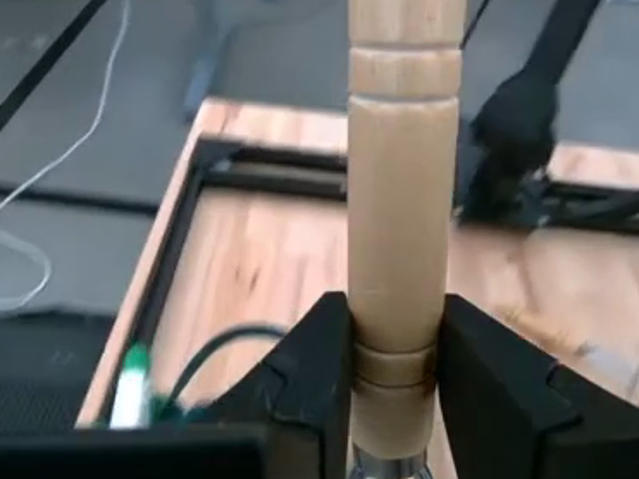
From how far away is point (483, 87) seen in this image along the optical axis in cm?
260.0

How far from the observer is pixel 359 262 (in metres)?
0.090

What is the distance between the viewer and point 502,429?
0.067 metres

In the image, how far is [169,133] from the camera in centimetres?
209.5

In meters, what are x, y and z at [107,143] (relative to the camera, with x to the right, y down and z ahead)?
(-0.757, -0.344, 2.022)

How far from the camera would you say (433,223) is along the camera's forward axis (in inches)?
3.42

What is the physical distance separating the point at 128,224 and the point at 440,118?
70.90 inches

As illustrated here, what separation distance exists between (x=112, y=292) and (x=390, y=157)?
1.632 metres

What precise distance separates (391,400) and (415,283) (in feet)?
0.071

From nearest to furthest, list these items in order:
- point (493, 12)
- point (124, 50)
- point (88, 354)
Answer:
point (88, 354)
point (124, 50)
point (493, 12)

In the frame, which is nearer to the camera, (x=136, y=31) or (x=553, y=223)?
(x=553, y=223)

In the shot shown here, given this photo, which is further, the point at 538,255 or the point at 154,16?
the point at 154,16

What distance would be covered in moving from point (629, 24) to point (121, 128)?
9.694 feet

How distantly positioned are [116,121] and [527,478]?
2252mm

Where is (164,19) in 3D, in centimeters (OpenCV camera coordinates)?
(-73.3, -104.4, 265.0)

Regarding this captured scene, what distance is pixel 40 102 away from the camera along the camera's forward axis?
84.53 inches

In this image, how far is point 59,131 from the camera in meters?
2.041

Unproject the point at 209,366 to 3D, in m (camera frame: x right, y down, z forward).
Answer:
(-0.101, 0.117, 0.522)

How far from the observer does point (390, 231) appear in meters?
0.086

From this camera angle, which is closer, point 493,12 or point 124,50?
point 124,50

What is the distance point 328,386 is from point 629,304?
655 mm

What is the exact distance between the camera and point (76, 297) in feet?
5.144

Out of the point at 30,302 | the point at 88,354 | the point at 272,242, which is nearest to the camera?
the point at 272,242
